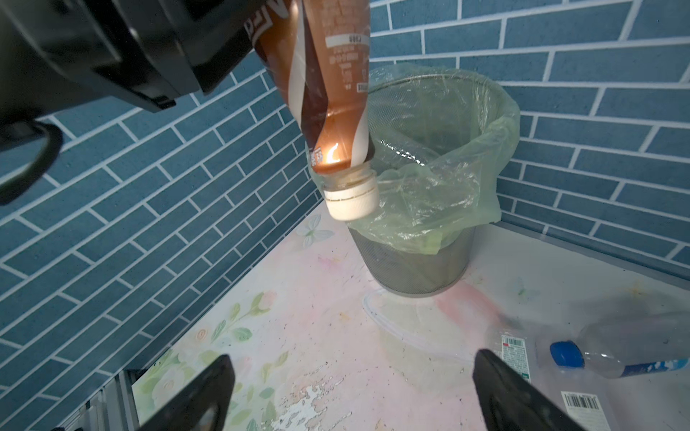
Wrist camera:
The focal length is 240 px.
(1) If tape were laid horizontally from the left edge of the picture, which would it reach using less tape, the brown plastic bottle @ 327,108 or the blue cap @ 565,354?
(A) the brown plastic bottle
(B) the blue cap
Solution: (A) the brown plastic bottle
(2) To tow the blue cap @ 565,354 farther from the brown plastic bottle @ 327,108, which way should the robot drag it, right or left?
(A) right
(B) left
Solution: (A) right
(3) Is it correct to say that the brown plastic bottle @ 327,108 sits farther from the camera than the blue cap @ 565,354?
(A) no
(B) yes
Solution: (A) no
